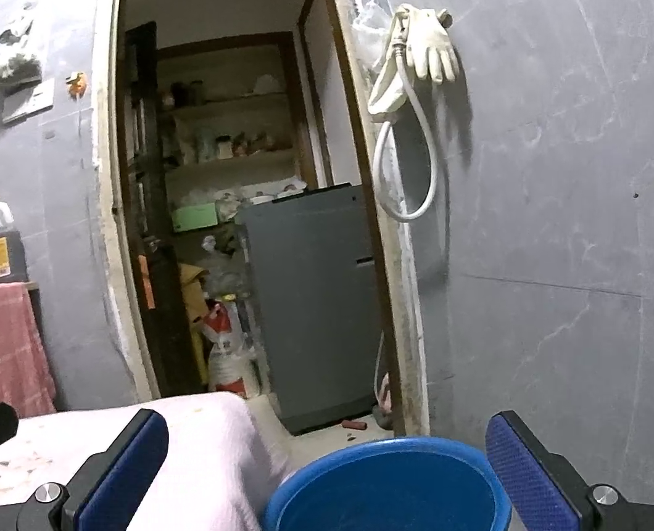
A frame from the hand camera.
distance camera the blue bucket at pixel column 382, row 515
Approx. 45.5 cm.
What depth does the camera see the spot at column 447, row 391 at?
Approx. 101.8 cm.
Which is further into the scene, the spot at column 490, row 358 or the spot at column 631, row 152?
The spot at column 490, row 358.
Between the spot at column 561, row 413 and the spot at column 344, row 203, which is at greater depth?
The spot at column 344, row 203.
